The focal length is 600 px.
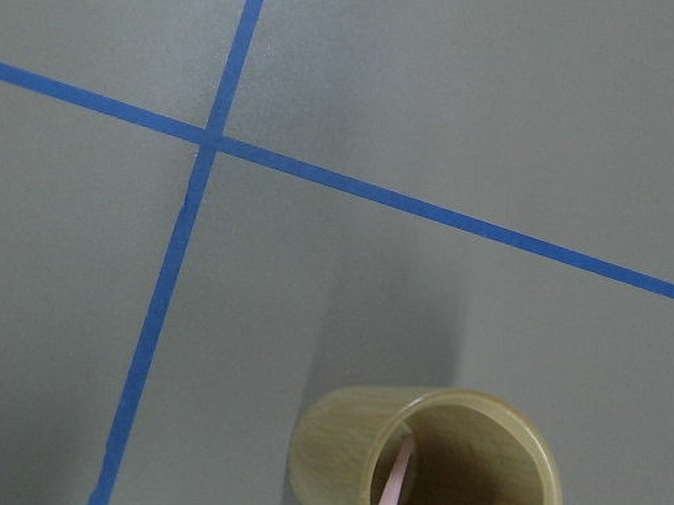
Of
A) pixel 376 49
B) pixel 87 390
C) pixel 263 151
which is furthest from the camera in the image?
pixel 376 49

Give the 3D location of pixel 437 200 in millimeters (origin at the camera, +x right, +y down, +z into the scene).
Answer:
(64, -33, 389)

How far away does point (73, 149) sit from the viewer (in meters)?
0.33

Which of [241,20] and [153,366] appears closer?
[153,366]

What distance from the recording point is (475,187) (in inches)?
15.67

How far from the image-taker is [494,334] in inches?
15.05

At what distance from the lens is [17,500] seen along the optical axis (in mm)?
293

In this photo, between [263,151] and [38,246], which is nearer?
[38,246]

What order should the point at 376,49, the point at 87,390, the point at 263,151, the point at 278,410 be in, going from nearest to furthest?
1. the point at 87,390
2. the point at 278,410
3. the point at 263,151
4. the point at 376,49

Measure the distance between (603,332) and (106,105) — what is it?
13.42 inches

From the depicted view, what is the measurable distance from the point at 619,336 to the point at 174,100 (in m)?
0.32

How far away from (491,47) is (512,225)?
0.406 feet

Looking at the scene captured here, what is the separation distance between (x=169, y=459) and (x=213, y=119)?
19.6 centimetres

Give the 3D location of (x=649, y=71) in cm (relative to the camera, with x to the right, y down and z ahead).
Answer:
(22.6, -13.1, 45.4)

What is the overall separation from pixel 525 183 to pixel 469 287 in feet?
0.27

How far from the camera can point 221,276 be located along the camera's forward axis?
0.34m

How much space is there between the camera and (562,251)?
0.41m

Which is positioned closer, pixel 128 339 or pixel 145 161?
pixel 128 339

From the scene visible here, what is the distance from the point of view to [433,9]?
415mm

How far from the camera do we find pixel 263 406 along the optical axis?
1.101 ft

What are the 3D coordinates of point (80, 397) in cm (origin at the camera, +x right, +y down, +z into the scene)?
(-13.5, 7.6, 31.1)

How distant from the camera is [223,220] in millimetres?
350
